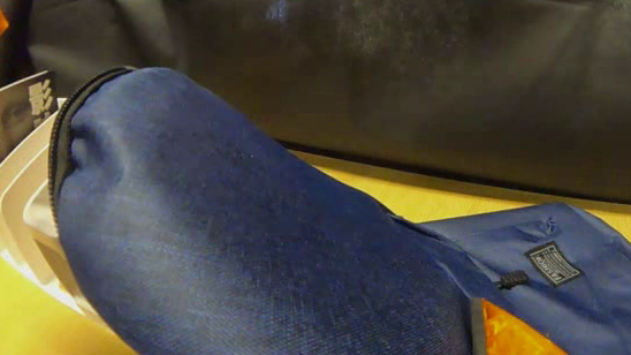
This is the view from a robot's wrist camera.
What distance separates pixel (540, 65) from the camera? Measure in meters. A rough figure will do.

0.39 meters

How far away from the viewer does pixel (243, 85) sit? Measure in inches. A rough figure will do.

25 inches

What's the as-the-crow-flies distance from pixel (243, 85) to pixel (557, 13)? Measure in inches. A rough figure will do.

20 inches

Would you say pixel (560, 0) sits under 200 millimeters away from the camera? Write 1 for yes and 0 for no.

0

